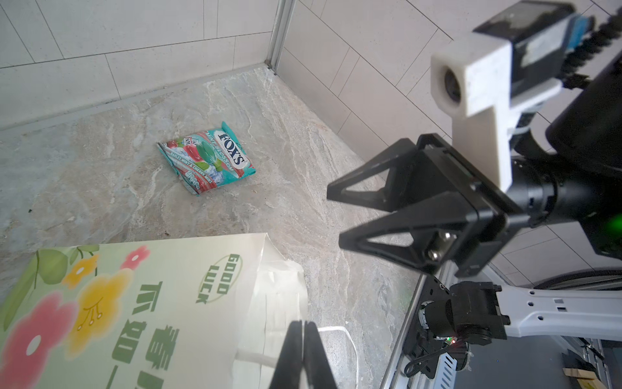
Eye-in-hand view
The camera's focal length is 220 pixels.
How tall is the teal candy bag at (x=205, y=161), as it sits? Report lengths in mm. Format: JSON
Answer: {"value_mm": 38}
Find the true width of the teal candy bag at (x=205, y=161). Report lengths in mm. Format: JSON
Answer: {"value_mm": 140}
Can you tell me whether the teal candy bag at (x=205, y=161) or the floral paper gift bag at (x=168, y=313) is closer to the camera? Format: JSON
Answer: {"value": "floral paper gift bag"}
